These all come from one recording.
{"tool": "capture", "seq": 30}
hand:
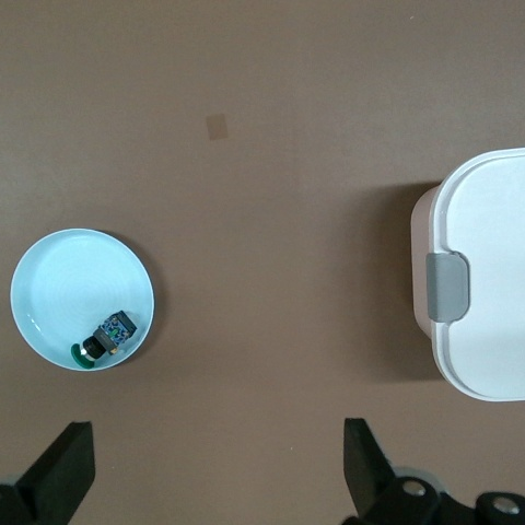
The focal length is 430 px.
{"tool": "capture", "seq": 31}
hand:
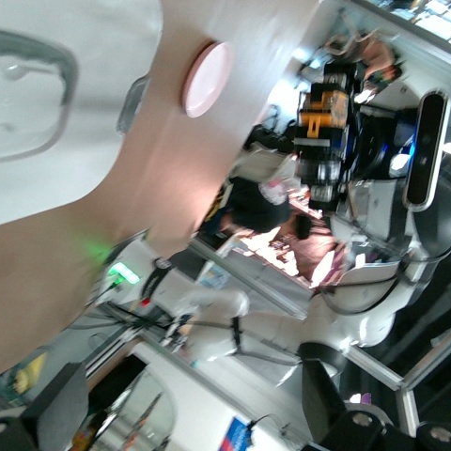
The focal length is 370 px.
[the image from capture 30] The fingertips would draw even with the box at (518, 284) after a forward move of twenty-two centimetres.
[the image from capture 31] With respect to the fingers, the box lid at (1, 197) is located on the left.
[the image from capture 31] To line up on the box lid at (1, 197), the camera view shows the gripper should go up.
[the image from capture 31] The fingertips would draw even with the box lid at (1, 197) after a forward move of fifteen centimetres.
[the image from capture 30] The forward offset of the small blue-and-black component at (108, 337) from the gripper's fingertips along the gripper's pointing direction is thirty-six centimetres.
